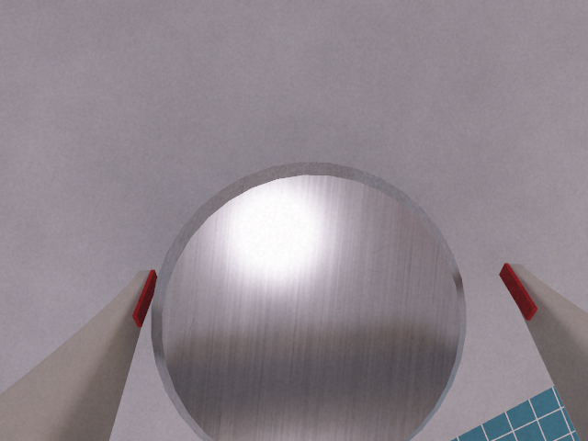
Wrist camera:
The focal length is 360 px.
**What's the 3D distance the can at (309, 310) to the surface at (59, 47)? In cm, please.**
12.1

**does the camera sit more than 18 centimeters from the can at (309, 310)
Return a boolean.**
False

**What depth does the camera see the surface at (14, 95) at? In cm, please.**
12.2

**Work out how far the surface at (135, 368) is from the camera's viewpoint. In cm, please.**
12.4

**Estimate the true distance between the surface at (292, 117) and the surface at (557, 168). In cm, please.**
10.0

